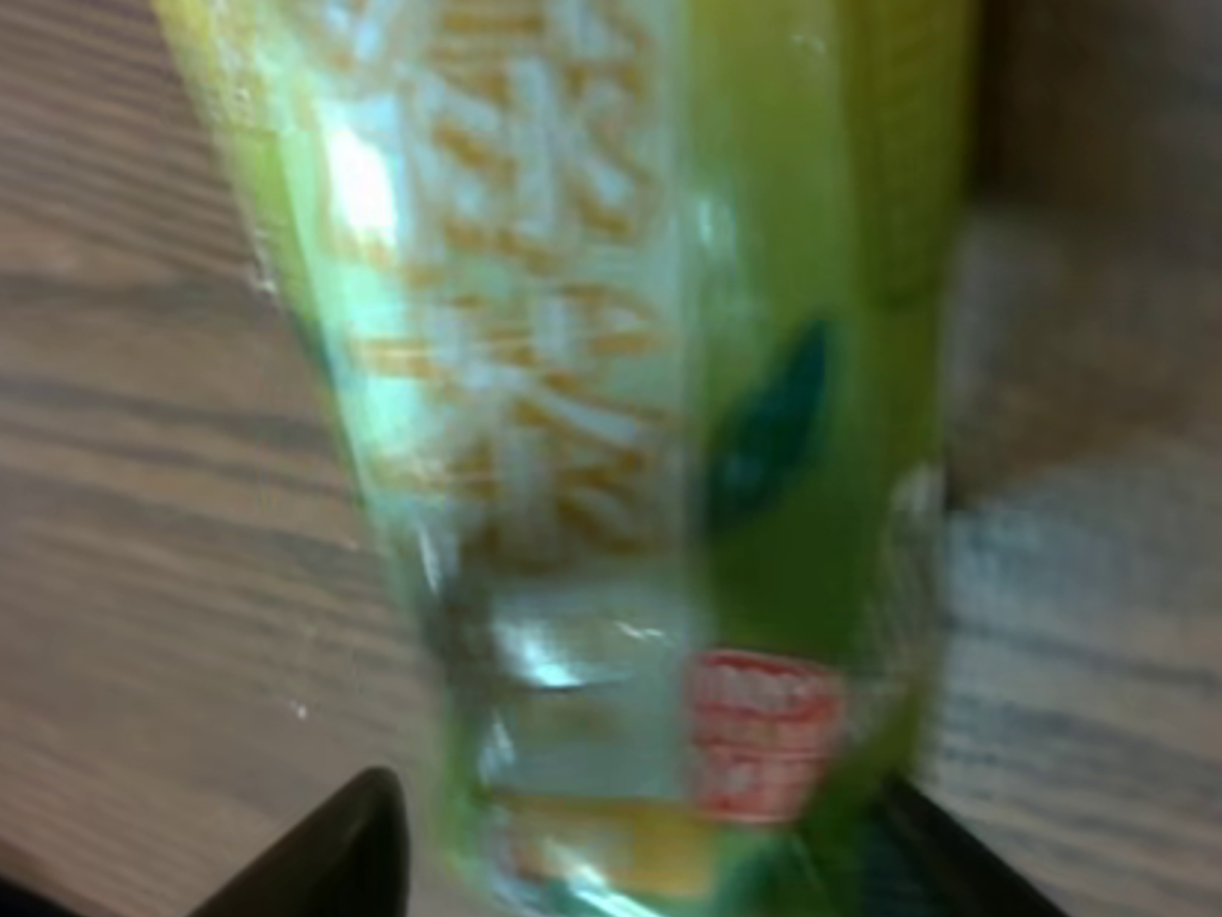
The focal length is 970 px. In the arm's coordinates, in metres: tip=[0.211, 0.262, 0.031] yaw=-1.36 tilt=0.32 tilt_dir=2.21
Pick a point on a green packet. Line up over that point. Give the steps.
Green packet: at (591, 149)
Spot straight below the gripper: (623, 823)
Error right in the image ≈ -0.001 m
Error up in the image ≈ 0.065 m
Image right, in the arm's axes = (cos(yaw), sin(yaw)) = (cos(-1.36), sin(-1.36)) = (0.209, -0.978)
Image up, in the arm's axes = (-sin(yaw), cos(yaw)) = (0.978, 0.209)
Move = error right × image right + error up × image up = -0.001 × (0.209, -0.978) + 0.065 × (0.978, 0.209) = (0.063, 0.015) m
Goal = tip + move = (0.211, 0.262) + (0.063, 0.015) = (0.274, 0.277) m
Length of the move = √(0.063² + 0.015²) = 0.065 m
Lined up before the move (within 0.02 m)? 0.065 ≥ 0.02, so no
